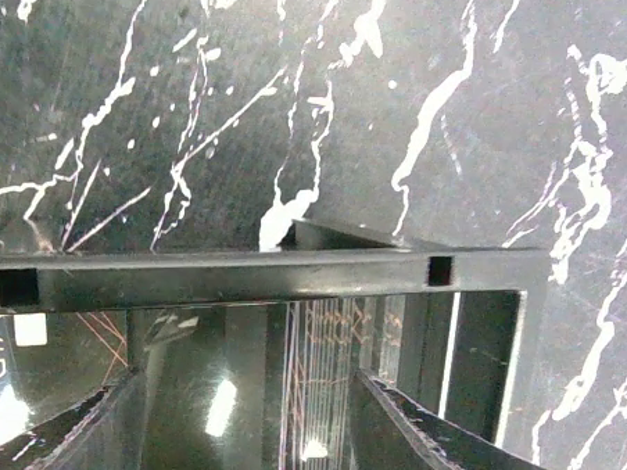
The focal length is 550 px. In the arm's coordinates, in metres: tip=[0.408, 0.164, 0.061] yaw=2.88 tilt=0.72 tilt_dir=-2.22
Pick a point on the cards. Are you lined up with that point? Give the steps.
Cards: pixel (222, 393)
Where the gripper would land if lowered vertically: (229, 365)
Error right in the image ≈ -0.002 m
Error up in the image ≈ -0.009 m
Image right, in the arm's axes = (cos(yaw), sin(yaw)) = (cos(2.88), sin(2.88)) = (-0.966, 0.259)
Image up, in the arm's axes = (-sin(yaw), cos(yaw)) = (-0.259, -0.966)
Move = error right × image right + error up × image up = -0.002 × (-0.966, 0.259) + (-0.009) × (-0.259, -0.966) = (0.004, 0.008) m
Goal = tip + move = (0.408, 0.164) + (0.004, 0.008) = (0.412, 0.172) m
Length of the move = √(0.004² + 0.008²) = 0.009 m
Lined up (within 0.02 m)? 0.009 < 0.02, so yes
